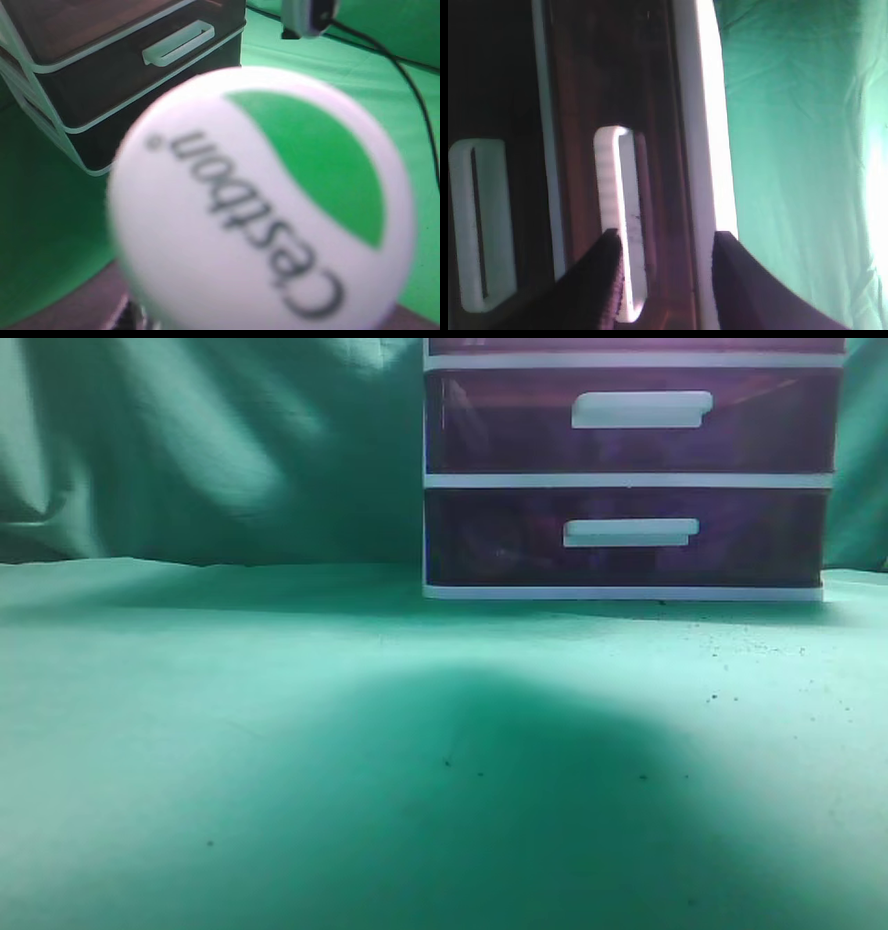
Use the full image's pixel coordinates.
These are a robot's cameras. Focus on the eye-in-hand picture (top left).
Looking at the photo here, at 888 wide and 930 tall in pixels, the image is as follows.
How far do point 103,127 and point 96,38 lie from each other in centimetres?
12.3

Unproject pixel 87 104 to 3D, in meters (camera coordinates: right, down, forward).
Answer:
(-0.160, -0.060, 0.412)

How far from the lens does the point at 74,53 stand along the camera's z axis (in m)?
0.36

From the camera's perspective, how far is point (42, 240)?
17.21 inches

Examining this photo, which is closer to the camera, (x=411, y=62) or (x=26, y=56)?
(x=26, y=56)

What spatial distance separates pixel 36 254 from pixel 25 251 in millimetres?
16

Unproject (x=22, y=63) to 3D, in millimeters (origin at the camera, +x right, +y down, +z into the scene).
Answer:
(-212, -97, 366)

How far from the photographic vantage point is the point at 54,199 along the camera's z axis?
478 millimetres

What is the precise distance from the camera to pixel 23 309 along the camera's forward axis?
1.257 feet

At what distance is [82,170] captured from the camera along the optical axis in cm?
51.1

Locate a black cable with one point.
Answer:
[404,73]

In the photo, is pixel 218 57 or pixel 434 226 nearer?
pixel 434 226

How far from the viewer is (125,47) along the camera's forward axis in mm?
405

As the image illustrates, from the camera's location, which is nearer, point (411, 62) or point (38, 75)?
point (38, 75)

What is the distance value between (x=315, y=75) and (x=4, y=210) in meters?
0.56

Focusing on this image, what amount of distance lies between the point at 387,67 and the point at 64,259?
639 millimetres

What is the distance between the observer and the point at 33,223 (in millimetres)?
453

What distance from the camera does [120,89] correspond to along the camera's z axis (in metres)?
0.44
